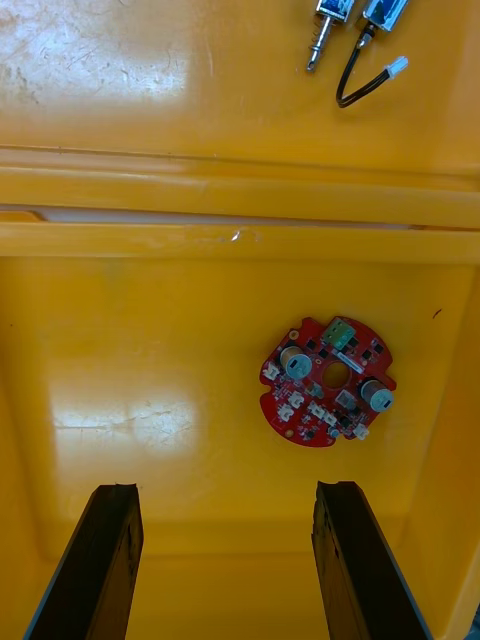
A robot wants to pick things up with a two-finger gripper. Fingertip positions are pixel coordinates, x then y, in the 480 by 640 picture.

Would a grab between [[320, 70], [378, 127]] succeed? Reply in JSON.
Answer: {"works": true}

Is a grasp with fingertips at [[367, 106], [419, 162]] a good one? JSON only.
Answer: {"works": false, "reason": "finger_hits_object"}

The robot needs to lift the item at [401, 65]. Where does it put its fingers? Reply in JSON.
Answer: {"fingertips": [[342, 65], [375, 111]]}

